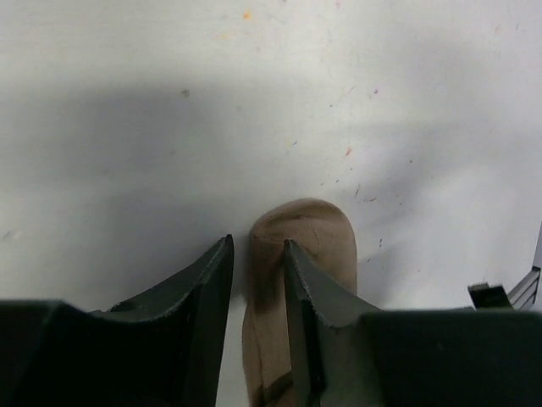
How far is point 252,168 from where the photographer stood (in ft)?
0.502

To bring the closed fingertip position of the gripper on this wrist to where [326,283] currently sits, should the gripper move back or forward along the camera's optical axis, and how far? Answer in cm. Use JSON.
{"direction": "back", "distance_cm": 5.6}

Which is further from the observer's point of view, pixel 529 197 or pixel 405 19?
pixel 529 197

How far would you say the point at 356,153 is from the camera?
198 millimetres

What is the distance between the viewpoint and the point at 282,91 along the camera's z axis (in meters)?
0.155

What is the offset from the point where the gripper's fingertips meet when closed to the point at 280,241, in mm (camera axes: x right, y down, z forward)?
(11, 0, 15)

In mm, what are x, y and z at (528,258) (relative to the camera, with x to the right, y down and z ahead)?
(422, 86, 535)

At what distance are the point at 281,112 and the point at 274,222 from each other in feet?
0.174

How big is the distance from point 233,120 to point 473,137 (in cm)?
25.8

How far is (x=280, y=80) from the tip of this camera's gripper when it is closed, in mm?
77

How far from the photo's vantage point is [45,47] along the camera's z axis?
0.097 m

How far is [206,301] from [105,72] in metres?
0.081

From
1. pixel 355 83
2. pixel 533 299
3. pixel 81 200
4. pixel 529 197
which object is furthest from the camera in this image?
pixel 533 299

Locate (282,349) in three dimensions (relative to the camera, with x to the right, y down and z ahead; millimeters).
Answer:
(7, 79, 182)

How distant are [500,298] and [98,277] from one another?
0.182m

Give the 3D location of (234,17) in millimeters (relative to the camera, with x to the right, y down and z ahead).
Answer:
(-14, -76, 132)

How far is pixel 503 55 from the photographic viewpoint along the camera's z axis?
30.5 cm

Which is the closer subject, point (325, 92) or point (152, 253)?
point (152, 253)

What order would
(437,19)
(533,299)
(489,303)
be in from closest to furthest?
(489,303)
(437,19)
(533,299)

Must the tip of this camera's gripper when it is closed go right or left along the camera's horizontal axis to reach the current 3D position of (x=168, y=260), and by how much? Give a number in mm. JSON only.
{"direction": "left", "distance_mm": 35}

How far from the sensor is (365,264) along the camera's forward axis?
23.0 cm

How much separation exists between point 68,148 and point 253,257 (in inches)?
3.54

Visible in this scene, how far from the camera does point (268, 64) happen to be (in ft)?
0.482

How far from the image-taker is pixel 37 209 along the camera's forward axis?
0.104 meters

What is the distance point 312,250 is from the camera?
0.578 feet

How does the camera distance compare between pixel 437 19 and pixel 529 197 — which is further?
pixel 529 197

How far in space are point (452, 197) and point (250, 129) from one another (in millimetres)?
232
